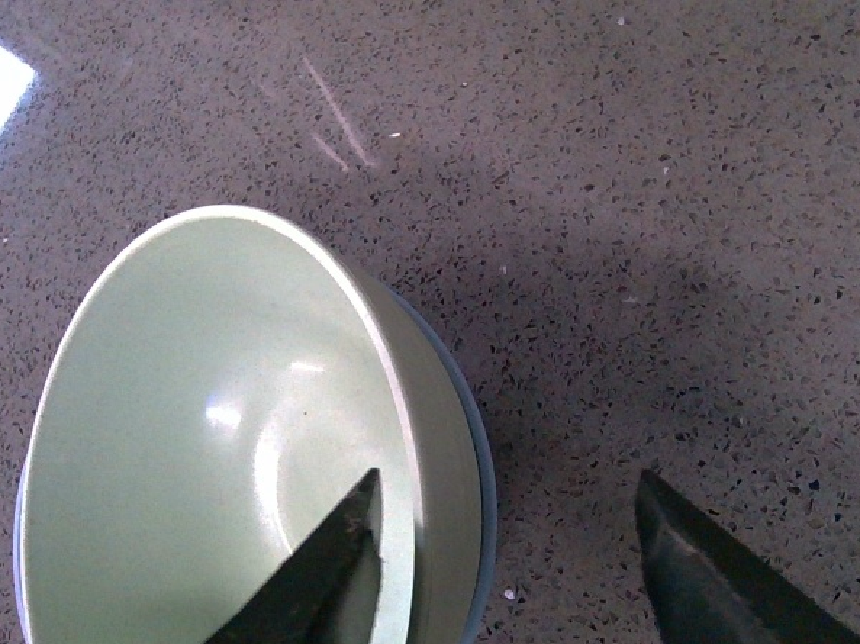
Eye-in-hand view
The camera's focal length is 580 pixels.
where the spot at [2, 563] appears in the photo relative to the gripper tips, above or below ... below
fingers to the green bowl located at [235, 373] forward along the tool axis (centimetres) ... 7.9
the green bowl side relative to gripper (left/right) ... left
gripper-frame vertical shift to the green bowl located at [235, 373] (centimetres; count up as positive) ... -2.6
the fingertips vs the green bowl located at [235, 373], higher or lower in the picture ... lower
